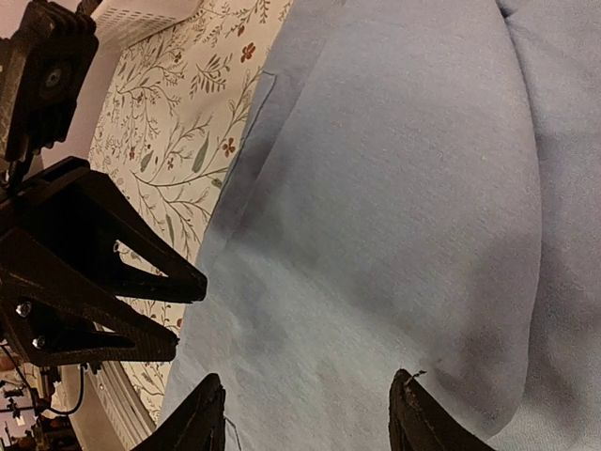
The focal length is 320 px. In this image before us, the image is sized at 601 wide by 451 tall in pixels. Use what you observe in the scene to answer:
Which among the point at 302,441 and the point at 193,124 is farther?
the point at 193,124

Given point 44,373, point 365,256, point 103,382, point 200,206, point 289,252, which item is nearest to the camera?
point 365,256

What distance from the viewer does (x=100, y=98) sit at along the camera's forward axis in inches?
18.96

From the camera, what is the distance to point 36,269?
84 millimetres

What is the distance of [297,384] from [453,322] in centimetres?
9.0

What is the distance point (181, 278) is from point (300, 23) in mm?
171

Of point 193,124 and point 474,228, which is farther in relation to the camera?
point 193,124

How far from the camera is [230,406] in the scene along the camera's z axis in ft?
0.601

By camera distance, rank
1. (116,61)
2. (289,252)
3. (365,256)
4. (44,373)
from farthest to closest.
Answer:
1. (44,373)
2. (116,61)
3. (289,252)
4. (365,256)

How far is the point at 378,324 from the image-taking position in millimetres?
126

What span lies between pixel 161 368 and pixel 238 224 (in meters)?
0.192

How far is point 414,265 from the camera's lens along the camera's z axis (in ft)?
0.387

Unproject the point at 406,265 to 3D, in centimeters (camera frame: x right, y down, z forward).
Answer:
(4.1, 1.6, 12.0)

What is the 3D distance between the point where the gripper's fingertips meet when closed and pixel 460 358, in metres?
0.059

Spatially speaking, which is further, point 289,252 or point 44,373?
point 44,373

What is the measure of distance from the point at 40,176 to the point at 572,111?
23.4 cm

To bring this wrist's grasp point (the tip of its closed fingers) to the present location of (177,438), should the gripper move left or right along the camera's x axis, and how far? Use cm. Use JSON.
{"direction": "left", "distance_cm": 3.0}

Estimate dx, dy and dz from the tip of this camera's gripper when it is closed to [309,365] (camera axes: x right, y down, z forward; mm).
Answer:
(2, 19, 57)

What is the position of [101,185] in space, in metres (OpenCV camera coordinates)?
(-0.096, -0.018, 0.132)

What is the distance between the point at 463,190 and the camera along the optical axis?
0.108 metres

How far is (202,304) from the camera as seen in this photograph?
0.208 metres

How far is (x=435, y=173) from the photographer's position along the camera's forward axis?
11.5cm

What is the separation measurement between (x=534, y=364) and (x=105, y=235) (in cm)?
19.7

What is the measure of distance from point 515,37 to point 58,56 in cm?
17.4

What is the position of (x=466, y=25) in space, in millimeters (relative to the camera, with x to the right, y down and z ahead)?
(71, -85, 107)

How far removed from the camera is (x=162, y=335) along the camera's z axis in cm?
10.4

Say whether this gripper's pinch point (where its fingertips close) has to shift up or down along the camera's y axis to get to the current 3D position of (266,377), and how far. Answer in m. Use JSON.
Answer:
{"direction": "down", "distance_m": 0.034}
